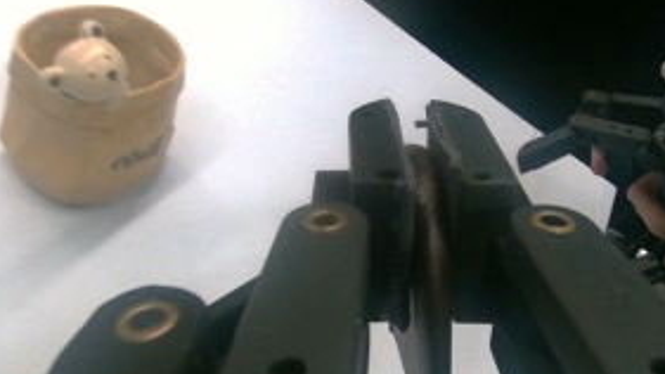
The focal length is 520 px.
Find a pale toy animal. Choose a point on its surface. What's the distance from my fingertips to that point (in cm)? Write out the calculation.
Where the fingertips would meet: at (398, 172), depth: about 10.8 cm
Pale toy animal: at (88, 65), depth: about 21.4 cm
Forward = object depth - fingertip depth = 21.4 - 10.8 = 10.6 cm
Right of the fingertips: about -12.5 cm
Down from the fingertips: about -5.0 cm
Total distance = sqrt(forward^2 + right^2 + down^2) = sqrt(10.6^2 + (-12.5)^2 + (-5.0)^2) = 17.1 cm
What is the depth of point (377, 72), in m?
0.493
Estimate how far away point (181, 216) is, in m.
0.303
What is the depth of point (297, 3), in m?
0.508
